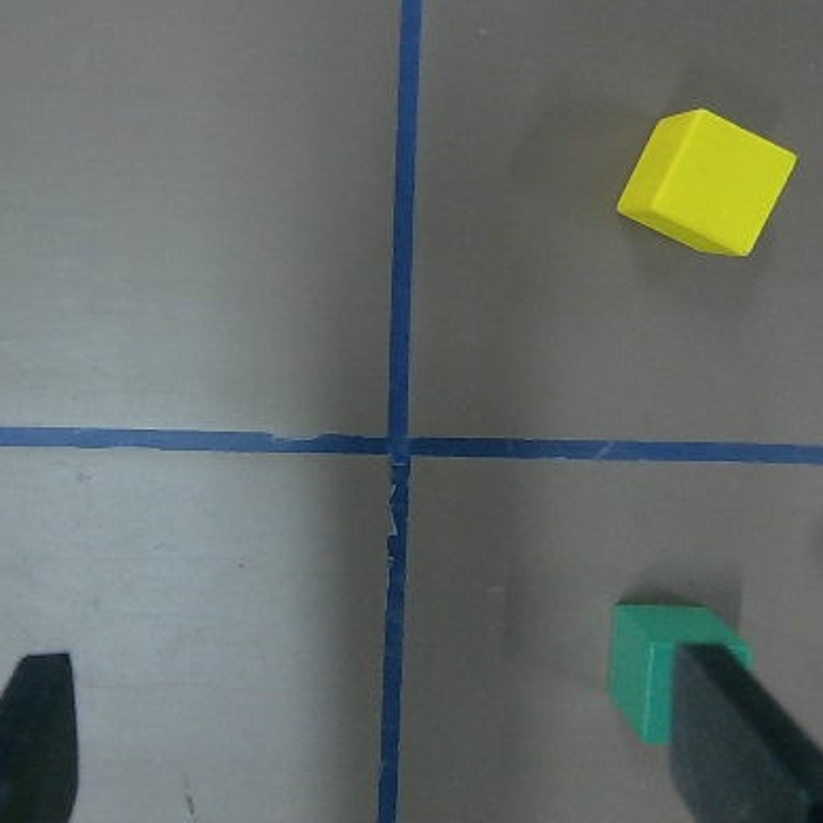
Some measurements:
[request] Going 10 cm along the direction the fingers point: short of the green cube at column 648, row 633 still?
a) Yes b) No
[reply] a
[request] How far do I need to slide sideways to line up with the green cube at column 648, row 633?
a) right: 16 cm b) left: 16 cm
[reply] a
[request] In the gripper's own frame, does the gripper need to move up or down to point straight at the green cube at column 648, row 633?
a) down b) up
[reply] a
